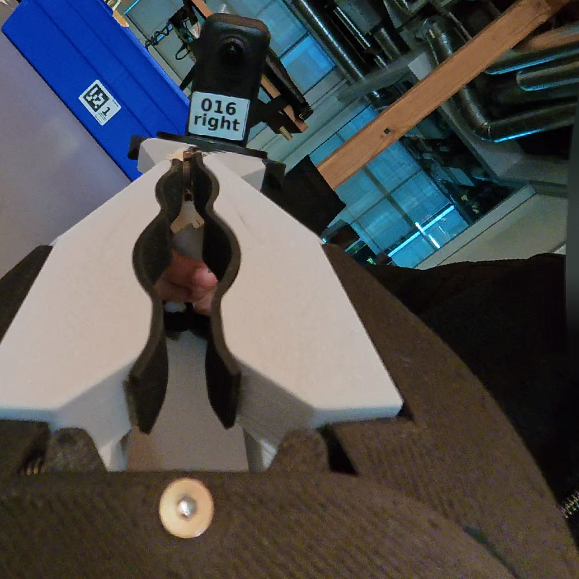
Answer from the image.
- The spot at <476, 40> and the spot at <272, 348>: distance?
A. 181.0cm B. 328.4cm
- B
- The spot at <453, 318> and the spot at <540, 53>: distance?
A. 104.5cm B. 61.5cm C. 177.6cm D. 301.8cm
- D
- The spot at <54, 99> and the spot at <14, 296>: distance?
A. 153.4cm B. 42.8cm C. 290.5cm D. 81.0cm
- B
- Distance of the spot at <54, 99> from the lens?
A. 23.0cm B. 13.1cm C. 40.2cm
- C
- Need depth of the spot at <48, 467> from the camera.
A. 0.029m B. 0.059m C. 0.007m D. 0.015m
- B
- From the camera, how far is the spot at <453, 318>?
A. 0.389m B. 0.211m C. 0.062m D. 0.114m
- A
